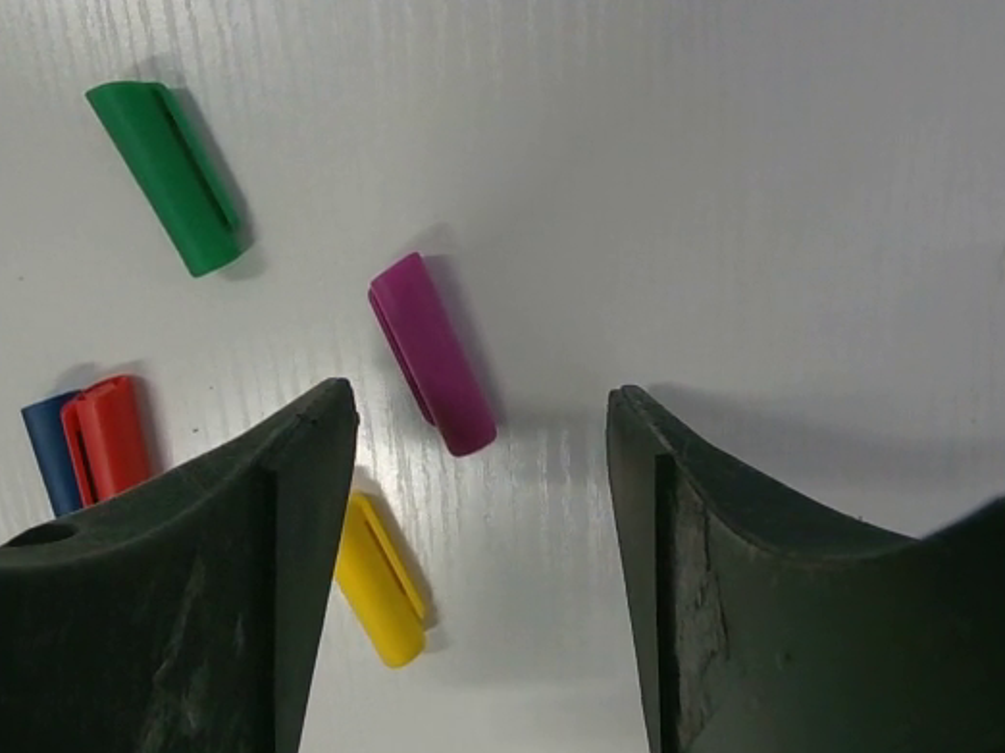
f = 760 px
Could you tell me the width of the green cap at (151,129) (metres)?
0.014 m
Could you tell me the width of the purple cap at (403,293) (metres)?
0.012 m
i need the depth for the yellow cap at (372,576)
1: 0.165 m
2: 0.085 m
1
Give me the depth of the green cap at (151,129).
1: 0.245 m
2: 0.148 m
2
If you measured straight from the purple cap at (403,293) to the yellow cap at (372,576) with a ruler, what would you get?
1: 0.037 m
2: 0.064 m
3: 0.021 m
2
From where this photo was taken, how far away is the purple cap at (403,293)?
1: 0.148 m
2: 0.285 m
1
